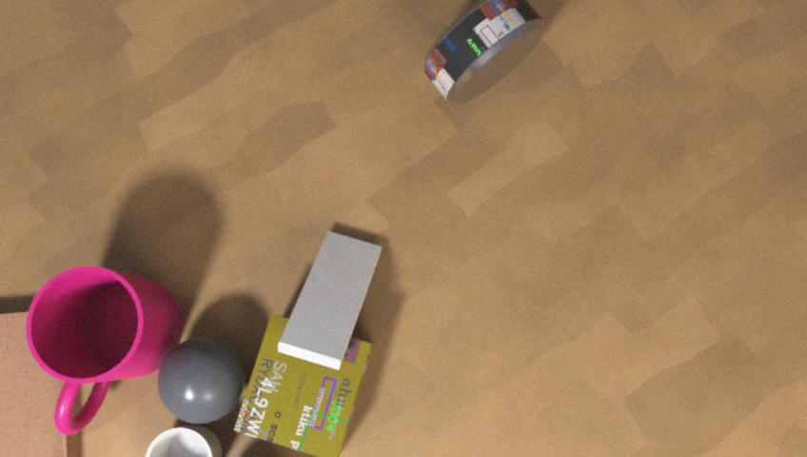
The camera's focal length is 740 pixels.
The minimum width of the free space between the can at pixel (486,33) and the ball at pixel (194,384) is 22.6 centimetres.
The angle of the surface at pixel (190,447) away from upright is 90°.
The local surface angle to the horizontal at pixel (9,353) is 0°.
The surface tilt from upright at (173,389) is 65°.
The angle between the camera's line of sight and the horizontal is 81°.
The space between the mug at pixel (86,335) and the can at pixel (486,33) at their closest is 23.8 centimetres.
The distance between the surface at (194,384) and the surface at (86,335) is 11.1 centimetres.
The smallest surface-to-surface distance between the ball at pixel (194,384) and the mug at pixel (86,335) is 0.5 centimetres.
